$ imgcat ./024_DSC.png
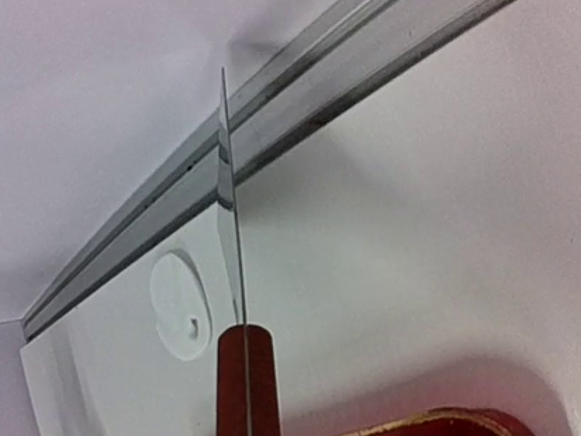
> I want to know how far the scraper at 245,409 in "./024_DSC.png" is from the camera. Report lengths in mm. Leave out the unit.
97
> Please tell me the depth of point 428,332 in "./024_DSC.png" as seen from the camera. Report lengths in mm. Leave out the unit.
161
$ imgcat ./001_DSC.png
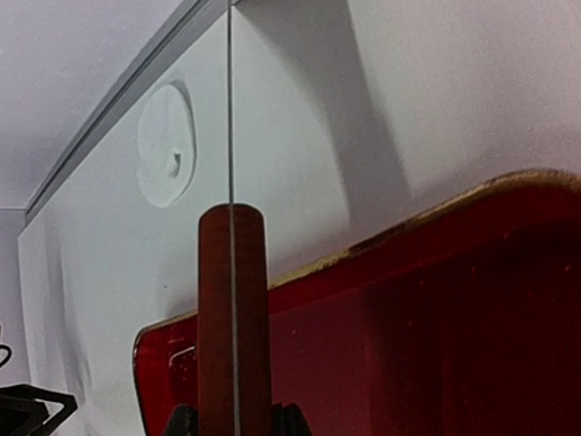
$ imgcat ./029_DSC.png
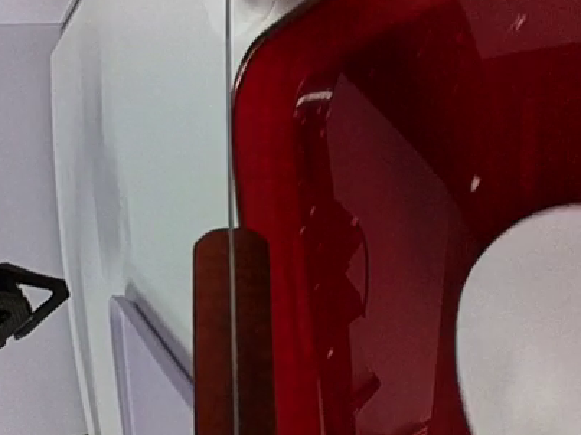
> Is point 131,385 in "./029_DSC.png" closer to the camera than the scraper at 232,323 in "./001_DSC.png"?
No
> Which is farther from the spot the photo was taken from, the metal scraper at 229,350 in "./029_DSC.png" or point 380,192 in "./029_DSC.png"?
point 380,192 in "./029_DSC.png"
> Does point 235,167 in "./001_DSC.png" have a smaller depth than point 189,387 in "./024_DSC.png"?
Yes
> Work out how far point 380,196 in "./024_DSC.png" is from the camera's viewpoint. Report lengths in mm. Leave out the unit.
174
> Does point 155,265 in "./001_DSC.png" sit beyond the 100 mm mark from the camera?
Yes
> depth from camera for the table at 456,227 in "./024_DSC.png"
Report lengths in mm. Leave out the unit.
151
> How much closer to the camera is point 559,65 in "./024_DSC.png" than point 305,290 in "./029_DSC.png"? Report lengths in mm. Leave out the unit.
42
